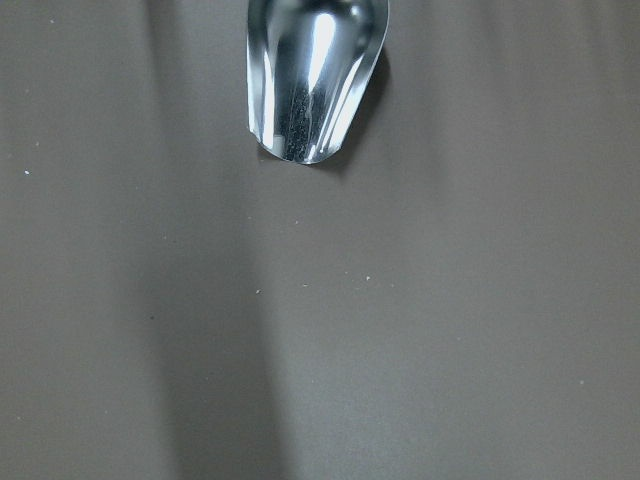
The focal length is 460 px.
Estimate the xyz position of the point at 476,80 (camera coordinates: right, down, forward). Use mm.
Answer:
(117, -119, 348)

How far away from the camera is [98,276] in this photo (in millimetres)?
356

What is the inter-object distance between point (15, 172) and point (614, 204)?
1.501 ft

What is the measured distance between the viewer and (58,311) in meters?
0.357

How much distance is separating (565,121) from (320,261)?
0.212 m

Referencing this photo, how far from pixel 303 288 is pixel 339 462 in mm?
135

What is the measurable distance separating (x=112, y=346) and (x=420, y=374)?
0.237 meters

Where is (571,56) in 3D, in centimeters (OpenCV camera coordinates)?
(18.8, -13.7, 34.6)

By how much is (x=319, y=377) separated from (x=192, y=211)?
16.0cm

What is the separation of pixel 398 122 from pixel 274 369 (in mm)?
210

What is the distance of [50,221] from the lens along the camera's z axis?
0.357m

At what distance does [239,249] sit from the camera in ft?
1.160

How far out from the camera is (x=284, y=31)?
32.5 centimetres

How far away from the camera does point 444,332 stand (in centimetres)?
35.0

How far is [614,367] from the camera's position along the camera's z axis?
34.6cm

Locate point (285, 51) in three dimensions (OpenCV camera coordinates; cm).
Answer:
(-2.5, -13.2, 32.6)

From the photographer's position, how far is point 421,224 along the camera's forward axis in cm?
35.0

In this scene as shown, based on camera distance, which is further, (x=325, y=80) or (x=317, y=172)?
(x=317, y=172)

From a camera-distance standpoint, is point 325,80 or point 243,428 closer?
point 325,80

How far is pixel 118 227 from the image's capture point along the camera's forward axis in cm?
35.5

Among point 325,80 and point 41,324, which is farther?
point 41,324
